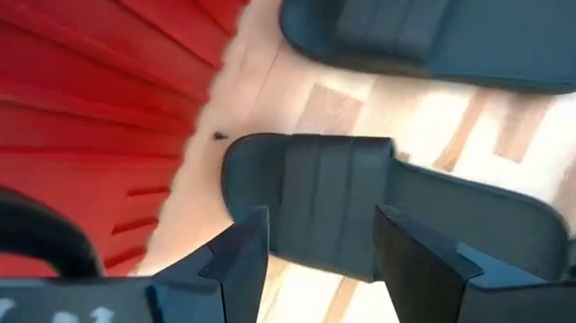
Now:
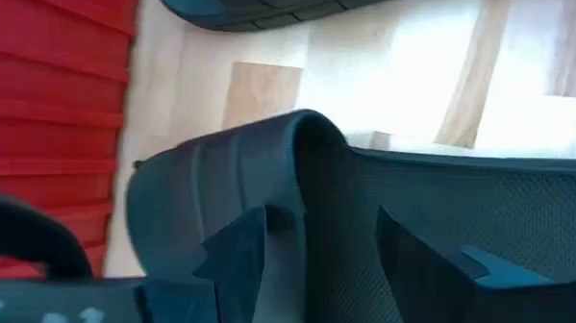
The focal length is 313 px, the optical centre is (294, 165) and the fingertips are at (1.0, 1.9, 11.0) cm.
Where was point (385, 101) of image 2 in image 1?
[411, 135]
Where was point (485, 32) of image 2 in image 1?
[470, 113]
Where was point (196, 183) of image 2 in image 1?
[310, 164]
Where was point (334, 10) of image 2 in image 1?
[395, 73]
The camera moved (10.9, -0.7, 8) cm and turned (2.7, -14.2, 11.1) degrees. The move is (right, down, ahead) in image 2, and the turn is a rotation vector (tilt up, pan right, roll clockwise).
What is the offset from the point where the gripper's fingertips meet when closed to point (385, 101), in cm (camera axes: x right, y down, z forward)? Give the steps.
In image 1: (411, 135)
Lens distortion: small
With the camera's turn undone = (411, 135) rotated by (-2.7, 14.2, -11.1) degrees = (501, 114)
Parallax in x = 501 - 385 = 116 px
Pixels from centre = 501 - 294 = 207 px
Depth = (focal length * move right - pixels from centre * move ahead) / parallax = (313 * 10.9 - 207 * 8) / 116 = (3411.7 - 1656) / 116 = 1755.7 / 116 = 15.1 cm
Right of the camera = (x - centre x) * depth / focal length = (385 - 294) * 15.1 / 313 = 4.4 cm
Down from the camera = (y - centre y) * depth / focal length = (101 - 165) * 15.1 / 313 = -3.1 cm
Offset = (right, down, depth) - fingertips = (4.4, -3.1, 15.1) - (1.0, 1.9, 11.0) = (3.4, -5.0, 4.1) cm
If I closed now, would that point be between the fingertips? no
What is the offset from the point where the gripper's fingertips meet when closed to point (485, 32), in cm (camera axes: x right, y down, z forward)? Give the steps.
In image 1: (470, 113)
Lens distortion: small
With the camera's turn undone = (470, 113) rotated by (-2.7, 14.2, -11.1) degrees = (572, 72)
Parallax in x = 572 - 485 = 87 px
Pixels from centre = 572 - 294 = 278 px
Depth = (focal length * move right - pixels from centre * move ahead) / parallax = (313 * 10.9 - 278 * 8) / 87 = (3411.7 - 2224) / 87 = 1187.7 / 87 = 13.7 cm
Right of the camera ≈ 8.5 cm
Down from the camera ≈ -5.9 cm
Offset = (right, down, depth) - fingertips = (8.5, -5.9, 13.7) - (1.0, 1.9, 11.0) = (7.5, -7.8, 2.7) cm
If I closed now, would that point be between the fingertips? no
